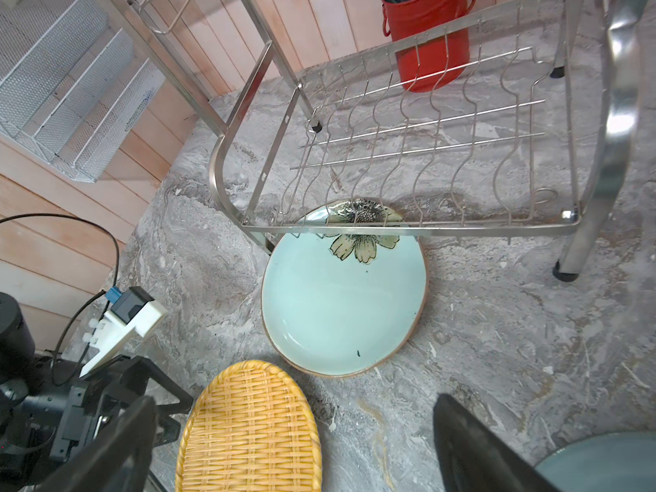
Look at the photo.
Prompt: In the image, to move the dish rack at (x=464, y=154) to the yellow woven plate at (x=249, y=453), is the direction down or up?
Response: down

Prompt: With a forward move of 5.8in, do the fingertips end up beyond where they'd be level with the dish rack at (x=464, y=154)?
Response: no

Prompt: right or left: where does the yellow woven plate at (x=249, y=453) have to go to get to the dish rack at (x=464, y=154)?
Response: right

